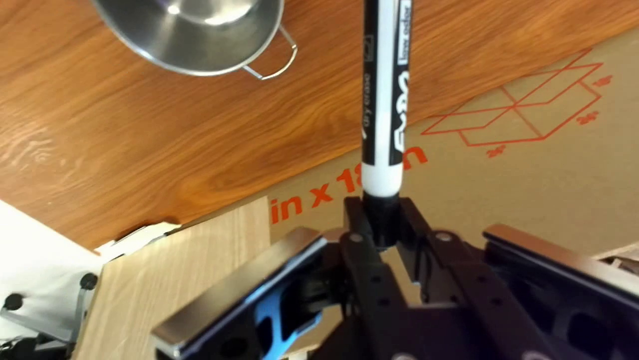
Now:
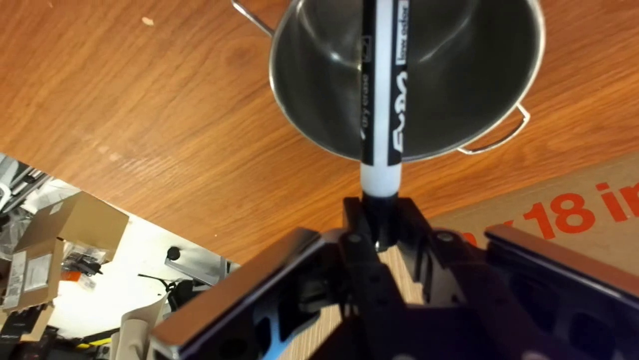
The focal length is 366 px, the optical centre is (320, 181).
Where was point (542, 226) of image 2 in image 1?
[348, 186]
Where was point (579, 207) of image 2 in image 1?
hidden
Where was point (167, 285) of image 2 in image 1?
[2, 345]
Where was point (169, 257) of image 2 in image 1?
[7, 306]
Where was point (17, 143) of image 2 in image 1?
out of view
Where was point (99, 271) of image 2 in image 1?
out of view
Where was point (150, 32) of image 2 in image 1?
out of view
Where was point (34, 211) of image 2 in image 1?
out of view
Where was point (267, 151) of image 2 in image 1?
[106, 97]
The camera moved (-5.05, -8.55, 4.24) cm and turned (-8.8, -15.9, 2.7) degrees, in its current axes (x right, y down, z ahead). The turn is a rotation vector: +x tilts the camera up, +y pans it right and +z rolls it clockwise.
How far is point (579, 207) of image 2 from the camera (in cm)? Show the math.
Same point in image 1: hidden, so can't triangulate
Estimated depth ~ 26.1 cm
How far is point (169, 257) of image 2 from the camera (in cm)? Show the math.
Same point in image 1: (7, 306)
Lens distortion: small
Without the rotation = (7, 306) rotated by (8.8, 15.9, -2.7) degrees = (163, 241)
Shift in y = 241 - 257 = -16 px
Pixels from centre = 241 - 181 = 60 px
Depth = (focal length * move down - pixels from centre * move ahead) / shift = (366 * (-8.55) - 60 * 4.24) / (-16) = (-3129.3 - 254.4) / (-16) = -3383.7 / (-16) = 211.5 cm
